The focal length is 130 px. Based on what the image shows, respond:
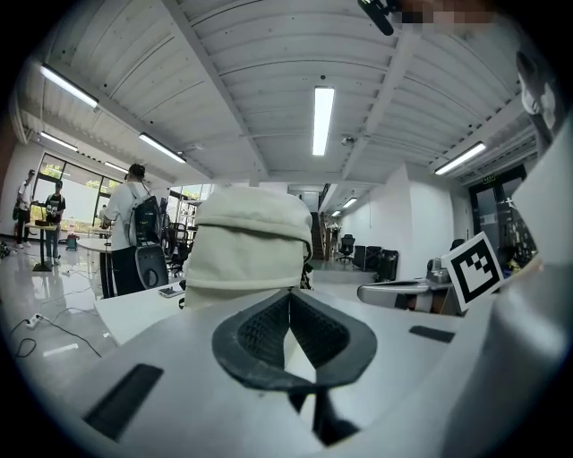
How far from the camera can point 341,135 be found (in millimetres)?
2101

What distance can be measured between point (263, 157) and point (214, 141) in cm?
120.3

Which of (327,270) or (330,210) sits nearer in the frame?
(327,270)

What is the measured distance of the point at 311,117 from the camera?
1.785m

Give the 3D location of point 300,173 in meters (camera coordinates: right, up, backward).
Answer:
(0.370, 1.448, -3.653)

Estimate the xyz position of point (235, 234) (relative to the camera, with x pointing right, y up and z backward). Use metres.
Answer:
(-0.107, -0.020, -0.273)

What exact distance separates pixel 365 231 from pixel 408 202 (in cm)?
202.2

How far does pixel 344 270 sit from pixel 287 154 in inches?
130.06

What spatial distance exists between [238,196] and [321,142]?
2029 millimetres

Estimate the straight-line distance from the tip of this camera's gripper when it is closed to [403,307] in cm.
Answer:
14.2

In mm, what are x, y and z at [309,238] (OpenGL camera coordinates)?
(49, -29, -296)

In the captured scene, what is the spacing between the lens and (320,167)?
3385mm

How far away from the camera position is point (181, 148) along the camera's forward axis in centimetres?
241.9

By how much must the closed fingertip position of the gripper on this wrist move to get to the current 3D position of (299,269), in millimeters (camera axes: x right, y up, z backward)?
(18, -39, -162)

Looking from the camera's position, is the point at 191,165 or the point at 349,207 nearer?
the point at 191,165

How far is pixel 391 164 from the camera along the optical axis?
263.2cm

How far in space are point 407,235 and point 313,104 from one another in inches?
120.00

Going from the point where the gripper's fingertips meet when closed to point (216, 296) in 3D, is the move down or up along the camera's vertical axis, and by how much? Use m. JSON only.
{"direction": "down", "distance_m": 0.096}

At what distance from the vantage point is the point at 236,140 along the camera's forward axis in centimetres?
235.4

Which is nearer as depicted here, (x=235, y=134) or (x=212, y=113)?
(x=212, y=113)

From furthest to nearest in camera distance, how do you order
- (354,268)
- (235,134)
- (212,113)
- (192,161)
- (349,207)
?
(349,207) → (354,268) → (192,161) → (235,134) → (212,113)

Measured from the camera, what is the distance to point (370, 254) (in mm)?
3330

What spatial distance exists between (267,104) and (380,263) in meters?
4.179

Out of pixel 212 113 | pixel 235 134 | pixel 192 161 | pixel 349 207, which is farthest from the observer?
pixel 349 207

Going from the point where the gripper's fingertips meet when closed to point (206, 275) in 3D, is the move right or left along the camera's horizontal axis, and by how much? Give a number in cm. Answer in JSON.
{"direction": "left", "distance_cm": 17.3}

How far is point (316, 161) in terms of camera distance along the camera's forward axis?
3094mm

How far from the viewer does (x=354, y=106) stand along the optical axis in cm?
144.2
